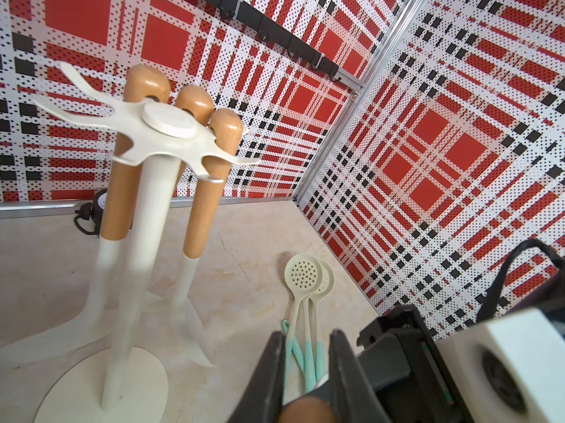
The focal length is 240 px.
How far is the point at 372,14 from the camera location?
604mm

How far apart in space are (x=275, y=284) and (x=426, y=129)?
58.7 centimetres

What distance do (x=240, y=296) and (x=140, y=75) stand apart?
0.48 m

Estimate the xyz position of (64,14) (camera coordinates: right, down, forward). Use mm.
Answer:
(-307, -263, 368)

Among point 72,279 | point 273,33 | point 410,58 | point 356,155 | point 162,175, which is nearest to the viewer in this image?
point 162,175

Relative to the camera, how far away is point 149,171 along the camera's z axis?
153 mm

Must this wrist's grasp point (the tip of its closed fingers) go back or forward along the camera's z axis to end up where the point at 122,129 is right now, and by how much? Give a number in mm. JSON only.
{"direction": "forward", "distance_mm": 24}

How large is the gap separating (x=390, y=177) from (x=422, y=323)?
0.66 metres

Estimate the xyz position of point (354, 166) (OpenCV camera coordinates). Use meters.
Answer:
(0.258, -0.150, 0.823)

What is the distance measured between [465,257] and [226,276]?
2.049ft

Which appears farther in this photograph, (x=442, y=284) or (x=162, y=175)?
(x=442, y=284)

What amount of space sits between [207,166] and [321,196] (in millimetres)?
796

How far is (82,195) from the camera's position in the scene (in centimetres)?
58.1

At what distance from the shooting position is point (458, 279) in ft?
2.02

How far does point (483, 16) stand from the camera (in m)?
0.54

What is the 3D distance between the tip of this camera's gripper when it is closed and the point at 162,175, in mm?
123

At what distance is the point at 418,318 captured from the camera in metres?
0.15

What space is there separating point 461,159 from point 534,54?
247 millimetres

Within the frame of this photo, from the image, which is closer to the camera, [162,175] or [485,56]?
[162,175]

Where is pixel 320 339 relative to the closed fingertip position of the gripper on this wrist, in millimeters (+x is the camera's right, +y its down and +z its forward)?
(78, 220, 439)

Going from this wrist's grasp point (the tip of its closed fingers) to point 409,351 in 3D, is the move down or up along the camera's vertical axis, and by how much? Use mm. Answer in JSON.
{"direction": "down", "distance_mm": 25}

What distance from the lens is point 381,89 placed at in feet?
2.40

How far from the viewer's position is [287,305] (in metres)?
0.59

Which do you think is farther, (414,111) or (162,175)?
(414,111)

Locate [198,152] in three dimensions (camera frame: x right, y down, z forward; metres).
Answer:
(-0.045, -0.030, 0.134)

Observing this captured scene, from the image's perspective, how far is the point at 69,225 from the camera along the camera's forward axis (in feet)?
1.65

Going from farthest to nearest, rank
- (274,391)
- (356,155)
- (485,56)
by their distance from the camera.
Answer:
(356,155), (485,56), (274,391)
